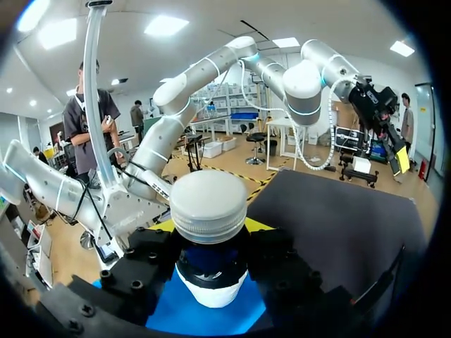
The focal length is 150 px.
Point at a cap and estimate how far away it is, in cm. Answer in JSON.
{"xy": [207, 201], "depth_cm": 7.4}
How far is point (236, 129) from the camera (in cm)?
438.7
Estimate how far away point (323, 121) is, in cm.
306.6
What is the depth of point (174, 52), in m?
2.701
